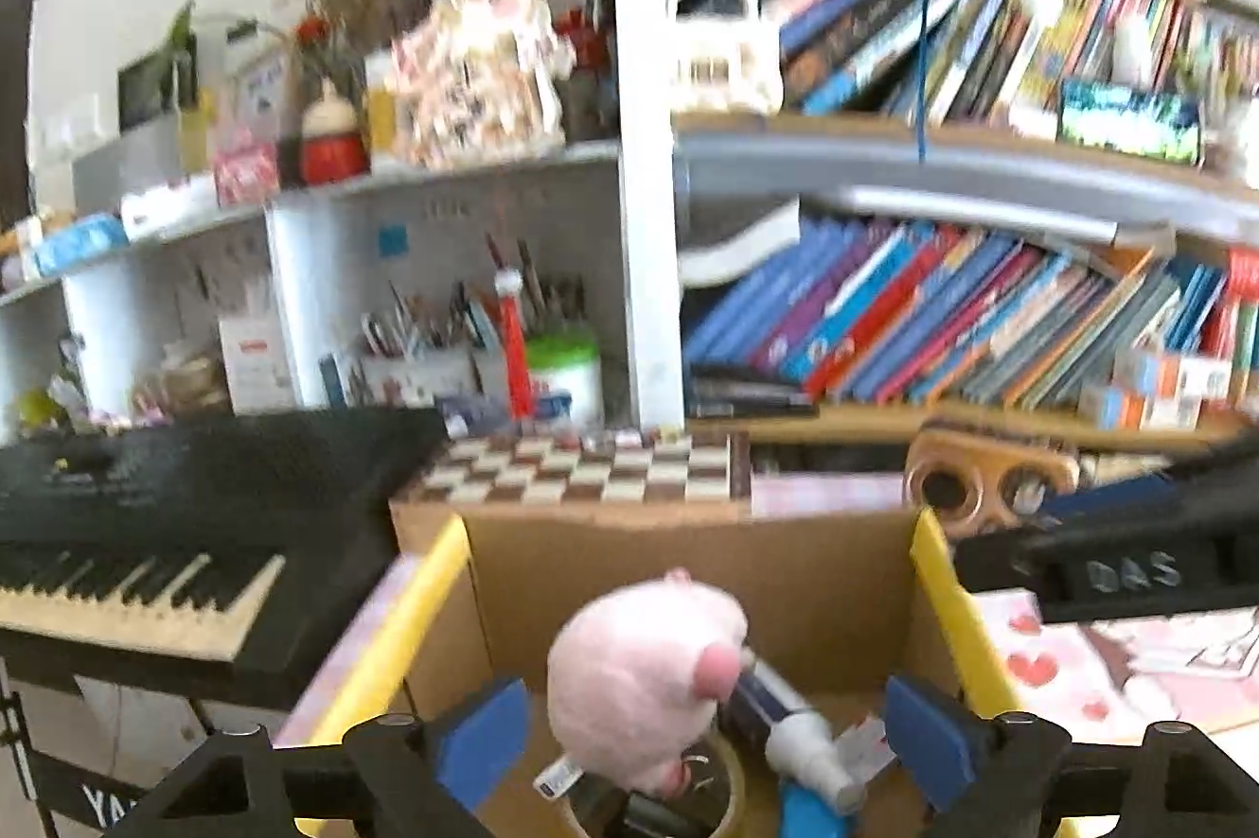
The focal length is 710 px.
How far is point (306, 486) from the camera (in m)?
0.546
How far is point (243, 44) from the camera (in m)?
0.671
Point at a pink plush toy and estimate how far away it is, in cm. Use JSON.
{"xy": [646, 673], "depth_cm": 24.7}
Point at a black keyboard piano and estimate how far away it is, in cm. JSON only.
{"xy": [139, 541], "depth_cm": 50.0}
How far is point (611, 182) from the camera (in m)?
0.783
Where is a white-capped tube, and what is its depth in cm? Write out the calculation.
Location: (797, 735)
Edges: (766, 763), (817, 711)
Apparent size = √((817 - 766)² + (763 - 711)²) = 73 px
Actual size ≈ 3.3 cm
Depth = focal length · actual size / apparent size = 710 · 3.3 / 73 = 32.1 cm
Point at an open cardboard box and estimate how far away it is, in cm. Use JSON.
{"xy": [698, 560], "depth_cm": 34.4}
